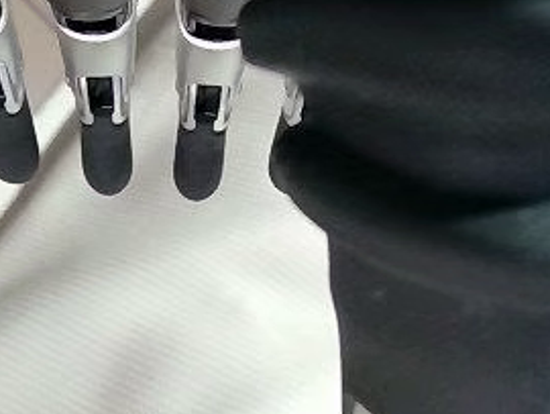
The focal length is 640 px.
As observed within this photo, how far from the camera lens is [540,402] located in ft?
0.222

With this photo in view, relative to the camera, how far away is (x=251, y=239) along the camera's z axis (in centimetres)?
29.4

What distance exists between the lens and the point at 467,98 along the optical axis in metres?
0.057

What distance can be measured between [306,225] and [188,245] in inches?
2.11

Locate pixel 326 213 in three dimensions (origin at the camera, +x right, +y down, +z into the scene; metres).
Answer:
(0.005, 0.001, 0.068)

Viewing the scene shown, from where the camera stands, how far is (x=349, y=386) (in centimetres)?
8.1

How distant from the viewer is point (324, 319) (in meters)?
0.289

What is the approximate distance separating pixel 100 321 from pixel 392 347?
0.718 feet

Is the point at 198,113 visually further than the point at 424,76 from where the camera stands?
Yes

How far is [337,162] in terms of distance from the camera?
0.222 feet

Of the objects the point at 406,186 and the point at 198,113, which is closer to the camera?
the point at 406,186

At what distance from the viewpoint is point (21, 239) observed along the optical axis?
0.326 m

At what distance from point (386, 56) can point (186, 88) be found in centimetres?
11.7

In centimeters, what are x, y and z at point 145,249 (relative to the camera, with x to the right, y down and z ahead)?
(-5.8, 1.9, 29.2)

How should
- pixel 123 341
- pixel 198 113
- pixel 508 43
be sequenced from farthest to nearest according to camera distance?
1. pixel 123 341
2. pixel 198 113
3. pixel 508 43

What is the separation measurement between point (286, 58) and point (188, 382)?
0.213 metres

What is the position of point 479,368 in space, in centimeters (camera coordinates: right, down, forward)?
(2.0, 1.6, 6.8)

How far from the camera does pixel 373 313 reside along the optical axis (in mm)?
72

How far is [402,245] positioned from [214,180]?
0.138m

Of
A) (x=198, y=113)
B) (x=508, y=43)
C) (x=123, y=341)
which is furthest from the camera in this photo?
(x=123, y=341)

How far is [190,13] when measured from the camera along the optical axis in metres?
0.151

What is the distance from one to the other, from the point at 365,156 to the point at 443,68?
0.012 metres

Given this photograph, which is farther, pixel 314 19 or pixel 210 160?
pixel 210 160
